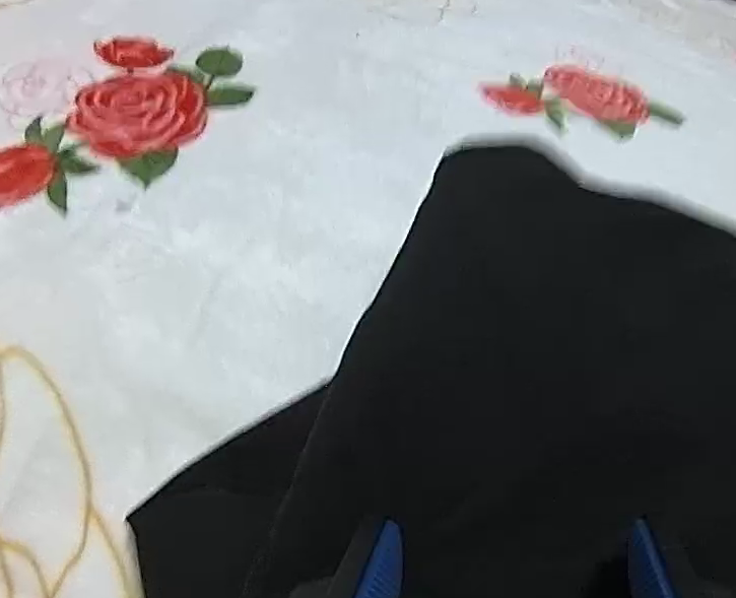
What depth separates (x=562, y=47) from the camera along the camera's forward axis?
51.9 centimetres

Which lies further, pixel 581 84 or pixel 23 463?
pixel 581 84

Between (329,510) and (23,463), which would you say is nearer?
(329,510)

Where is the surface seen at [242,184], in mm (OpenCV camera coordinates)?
(-62, -55, 294)

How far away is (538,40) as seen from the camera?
51.9 centimetres

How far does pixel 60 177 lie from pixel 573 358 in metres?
0.250

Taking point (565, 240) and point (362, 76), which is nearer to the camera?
point (565, 240)

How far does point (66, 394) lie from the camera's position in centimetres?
20.2

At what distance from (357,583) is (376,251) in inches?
7.61

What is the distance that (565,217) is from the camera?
196 mm

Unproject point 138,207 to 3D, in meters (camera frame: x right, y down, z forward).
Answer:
(-0.106, -0.043, 0.270)

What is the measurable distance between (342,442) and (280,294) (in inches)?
4.72

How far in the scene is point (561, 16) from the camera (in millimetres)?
587

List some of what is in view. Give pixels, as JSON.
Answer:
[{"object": "large black garment", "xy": [672, 400]}]

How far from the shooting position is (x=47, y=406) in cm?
19.8

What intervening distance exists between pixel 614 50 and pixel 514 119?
0.785 feet

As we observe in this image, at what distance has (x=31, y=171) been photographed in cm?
27.3

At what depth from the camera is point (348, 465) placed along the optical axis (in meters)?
0.131
